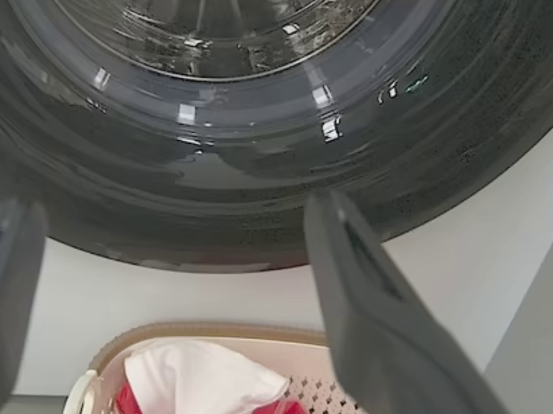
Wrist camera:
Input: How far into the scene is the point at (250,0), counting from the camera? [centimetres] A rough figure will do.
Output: About 46 cm from the camera.
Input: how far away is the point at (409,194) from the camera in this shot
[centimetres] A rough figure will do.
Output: The depth is 48 cm.
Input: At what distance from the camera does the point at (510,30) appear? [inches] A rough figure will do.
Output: 17 in, roughly.
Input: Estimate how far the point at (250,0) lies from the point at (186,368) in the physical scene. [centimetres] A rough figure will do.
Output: Looks like 29 cm.
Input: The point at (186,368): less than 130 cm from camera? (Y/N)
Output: Y
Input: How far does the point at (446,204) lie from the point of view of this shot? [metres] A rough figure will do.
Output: The depth is 0.49 m.
